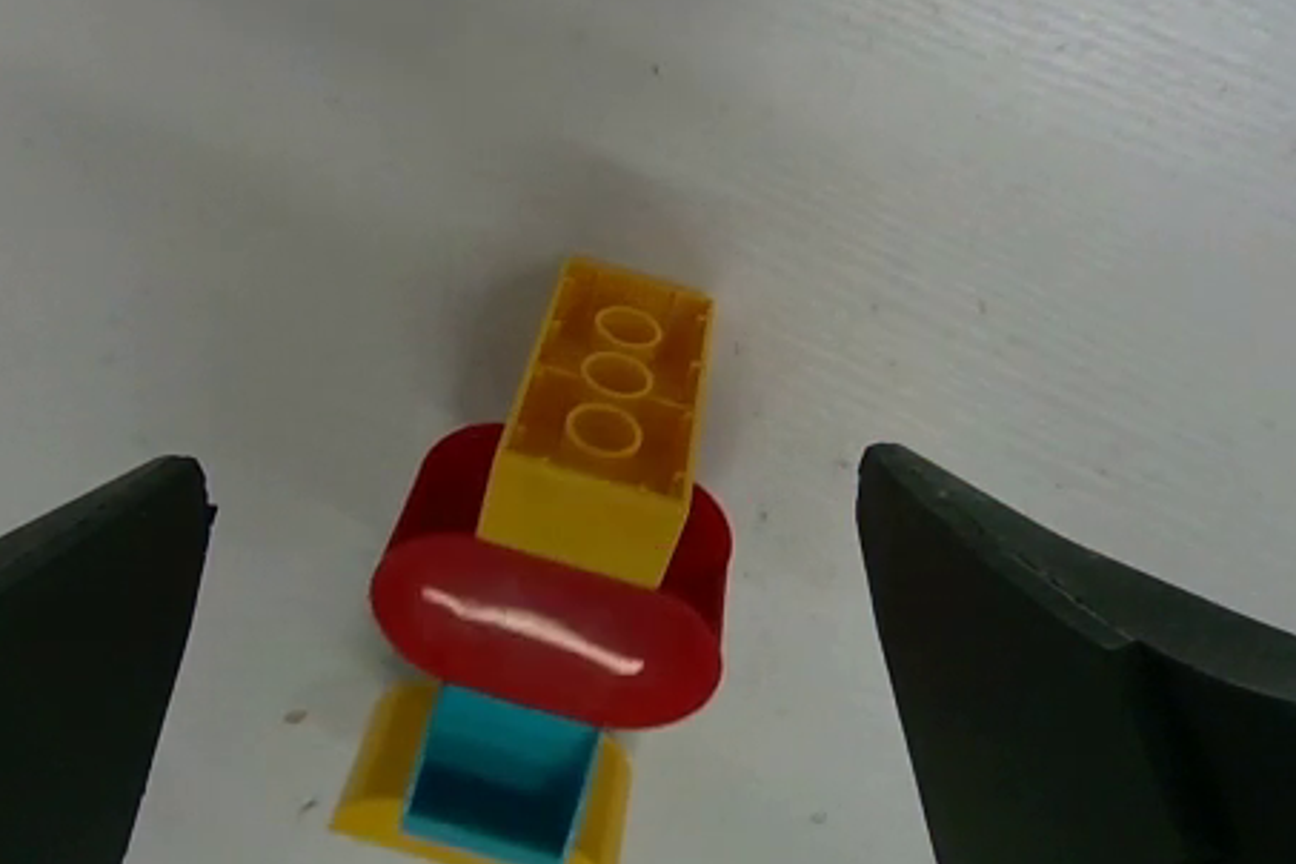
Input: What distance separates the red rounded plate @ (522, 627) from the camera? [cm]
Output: 19.7 centimetres
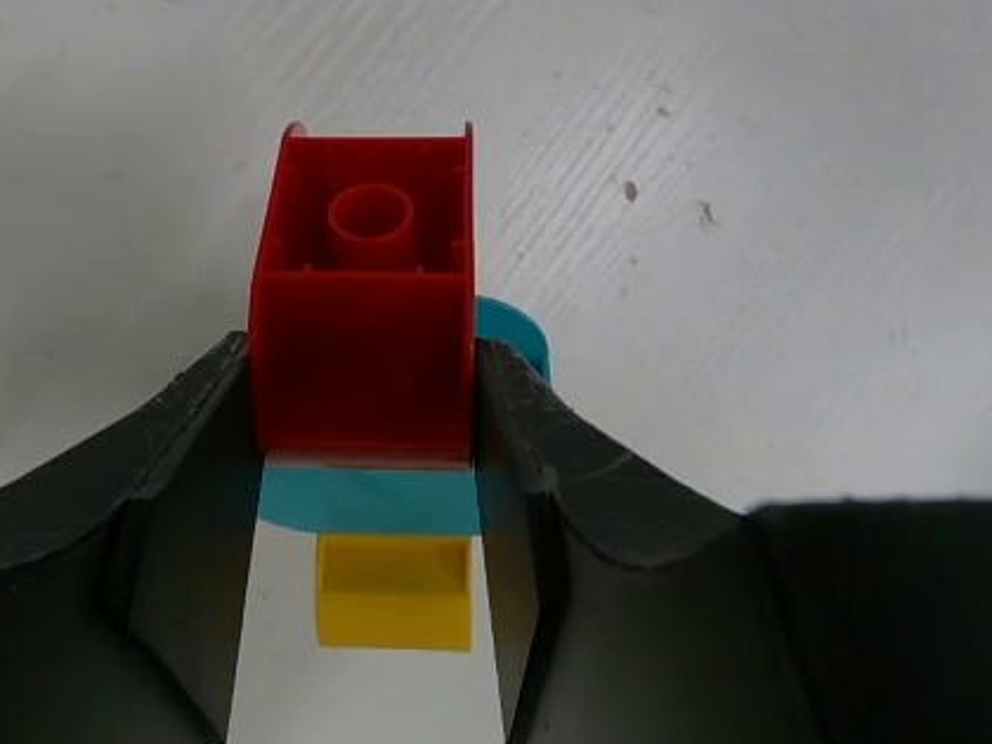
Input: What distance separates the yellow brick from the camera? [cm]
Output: 18.4 centimetres
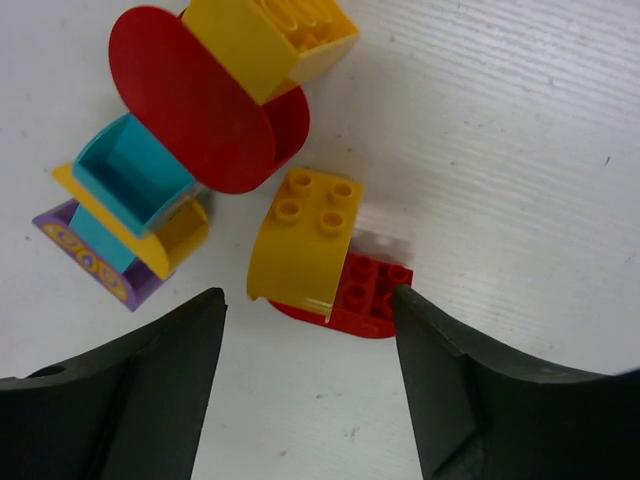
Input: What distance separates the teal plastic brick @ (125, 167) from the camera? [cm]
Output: 13.5 centimetres
